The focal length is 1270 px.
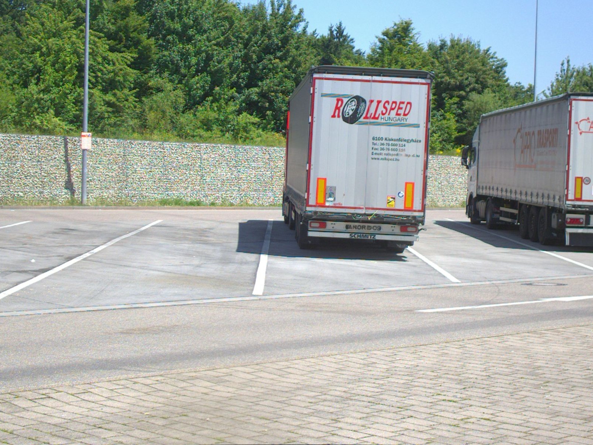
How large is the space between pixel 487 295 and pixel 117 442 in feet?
42.5

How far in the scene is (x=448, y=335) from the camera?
1364 cm

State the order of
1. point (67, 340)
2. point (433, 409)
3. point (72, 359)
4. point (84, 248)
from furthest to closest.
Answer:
point (84, 248)
point (67, 340)
point (72, 359)
point (433, 409)

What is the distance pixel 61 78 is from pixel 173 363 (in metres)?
41.0

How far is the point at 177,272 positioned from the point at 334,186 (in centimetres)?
555

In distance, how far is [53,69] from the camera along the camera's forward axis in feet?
171

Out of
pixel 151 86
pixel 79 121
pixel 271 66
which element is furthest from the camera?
pixel 271 66

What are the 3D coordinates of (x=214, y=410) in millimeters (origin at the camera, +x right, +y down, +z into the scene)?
(-522, 1184, 8065)

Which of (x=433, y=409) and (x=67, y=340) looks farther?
(x=67, y=340)

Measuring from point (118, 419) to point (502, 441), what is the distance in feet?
7.51

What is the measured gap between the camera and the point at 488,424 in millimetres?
7964

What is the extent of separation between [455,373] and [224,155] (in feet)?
145

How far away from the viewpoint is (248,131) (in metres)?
58.3

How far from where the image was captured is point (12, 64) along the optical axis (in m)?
50.8

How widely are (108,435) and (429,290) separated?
540 inches

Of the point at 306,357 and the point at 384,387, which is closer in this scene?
the point at 384,387

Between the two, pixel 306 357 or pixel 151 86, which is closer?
pixel 306 357

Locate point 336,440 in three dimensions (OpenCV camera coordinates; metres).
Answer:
(0.23, 1.23, 7.23)

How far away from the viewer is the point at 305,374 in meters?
9.64

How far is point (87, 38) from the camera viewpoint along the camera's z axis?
51.6 metres

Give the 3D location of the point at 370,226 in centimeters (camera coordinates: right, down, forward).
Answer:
(158, 9, 2701)

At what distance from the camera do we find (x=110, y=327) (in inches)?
554

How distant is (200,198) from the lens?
51921 mm
